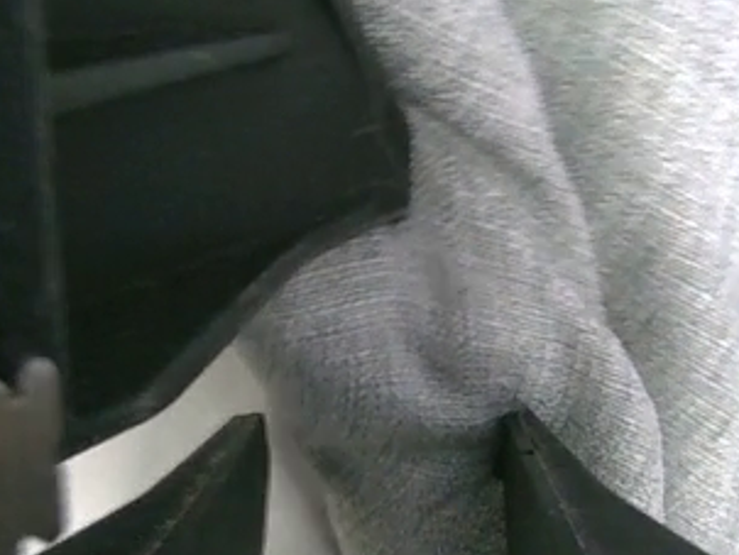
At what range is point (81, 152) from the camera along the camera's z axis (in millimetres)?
79

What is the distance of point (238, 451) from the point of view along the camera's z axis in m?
0.13

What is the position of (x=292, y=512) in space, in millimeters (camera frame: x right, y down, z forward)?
(-10, 30, 123)

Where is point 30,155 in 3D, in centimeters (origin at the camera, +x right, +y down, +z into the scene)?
(-1.8, -0.6, 5.2)

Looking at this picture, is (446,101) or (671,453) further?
(671,453)

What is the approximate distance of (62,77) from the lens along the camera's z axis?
0.07 metres

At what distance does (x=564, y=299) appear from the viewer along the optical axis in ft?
0.45

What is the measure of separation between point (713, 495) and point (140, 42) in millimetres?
125

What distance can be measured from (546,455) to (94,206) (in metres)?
0.07

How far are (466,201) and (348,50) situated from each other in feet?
0.11

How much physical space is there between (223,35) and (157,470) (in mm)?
94

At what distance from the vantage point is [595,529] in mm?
96

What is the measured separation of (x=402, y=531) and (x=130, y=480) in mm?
49

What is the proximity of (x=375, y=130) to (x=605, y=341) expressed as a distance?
0.05 m

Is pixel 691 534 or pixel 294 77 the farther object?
pixel 691 534

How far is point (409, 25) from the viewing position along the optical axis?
13.1 centimetres

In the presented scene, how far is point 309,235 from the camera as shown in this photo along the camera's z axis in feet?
0.36

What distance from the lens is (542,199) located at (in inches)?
5.34

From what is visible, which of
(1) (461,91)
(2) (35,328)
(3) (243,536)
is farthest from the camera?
(1) (461,91)

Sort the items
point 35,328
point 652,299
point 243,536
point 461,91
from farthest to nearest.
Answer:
point 652,299
point 461,91
point 243,536
point 35,328

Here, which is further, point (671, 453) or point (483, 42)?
point (671, 453)

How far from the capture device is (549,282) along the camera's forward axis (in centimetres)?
13.7

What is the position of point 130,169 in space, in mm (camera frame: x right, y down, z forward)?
(-20, -9, 84)
